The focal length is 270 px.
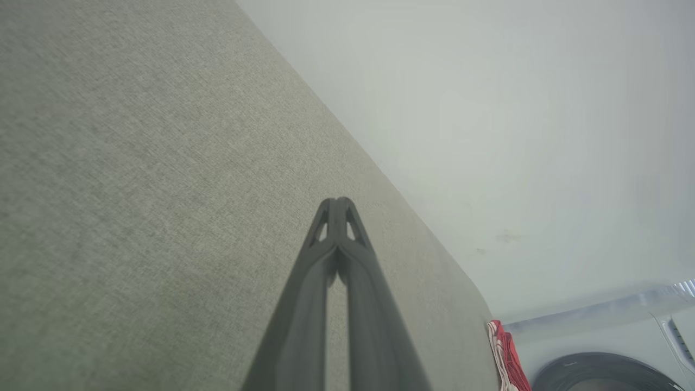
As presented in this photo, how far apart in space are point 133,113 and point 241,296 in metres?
0.139

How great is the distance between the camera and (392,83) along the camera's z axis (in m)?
0.604

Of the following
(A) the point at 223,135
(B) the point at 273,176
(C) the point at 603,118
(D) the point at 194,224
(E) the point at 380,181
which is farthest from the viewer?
(C) the point at 603,118

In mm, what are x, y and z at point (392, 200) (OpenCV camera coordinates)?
(73, 22, 435)

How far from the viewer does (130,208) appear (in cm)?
14.5

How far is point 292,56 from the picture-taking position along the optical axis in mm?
592

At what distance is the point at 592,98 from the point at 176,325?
2.676 feet

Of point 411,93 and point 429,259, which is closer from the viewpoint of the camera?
point 429,259

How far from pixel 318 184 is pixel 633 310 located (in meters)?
1.245

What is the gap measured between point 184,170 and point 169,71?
0.289 feet

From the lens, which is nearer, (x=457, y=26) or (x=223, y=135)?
(x=223, y=135)

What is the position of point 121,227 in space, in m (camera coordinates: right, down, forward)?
(-0.122, 0.022, 0.139)

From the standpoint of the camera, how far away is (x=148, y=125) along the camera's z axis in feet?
0.563

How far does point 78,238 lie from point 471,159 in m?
0.738

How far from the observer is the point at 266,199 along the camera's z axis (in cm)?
22.3

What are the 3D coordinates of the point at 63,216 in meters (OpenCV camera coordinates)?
(-0.139, 0.015, 0.122)

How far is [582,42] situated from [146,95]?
28.82 inches

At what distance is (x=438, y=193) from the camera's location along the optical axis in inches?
30.28

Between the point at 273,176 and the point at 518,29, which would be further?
the point at 518,29

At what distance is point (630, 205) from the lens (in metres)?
0.708

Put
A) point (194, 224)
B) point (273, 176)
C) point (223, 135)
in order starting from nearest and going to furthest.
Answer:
point (194, 224) → point (223, 135) → point (273, 176)

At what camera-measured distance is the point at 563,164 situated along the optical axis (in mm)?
669

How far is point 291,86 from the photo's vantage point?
352 millimetres
